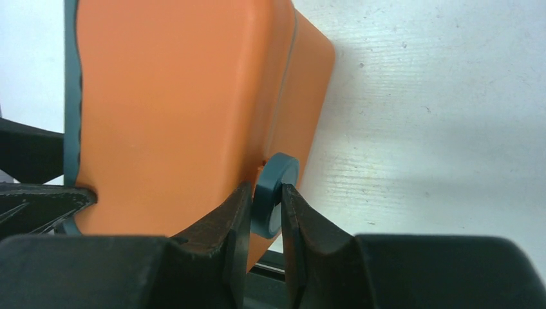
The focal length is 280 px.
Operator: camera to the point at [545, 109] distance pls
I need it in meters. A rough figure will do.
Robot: The point at [545, 109] sits about 0.20 meters away.
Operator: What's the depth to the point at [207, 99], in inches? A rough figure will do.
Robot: Maybe 6 inches.
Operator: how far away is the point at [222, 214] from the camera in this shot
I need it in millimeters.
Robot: Maybe 97 millimeters.
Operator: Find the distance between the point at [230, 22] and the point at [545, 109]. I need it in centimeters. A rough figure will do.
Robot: Around 24 centimeters.
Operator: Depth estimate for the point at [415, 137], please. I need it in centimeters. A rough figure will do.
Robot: I'd estimate 24 centimeters.
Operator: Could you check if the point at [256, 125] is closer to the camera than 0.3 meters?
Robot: yes
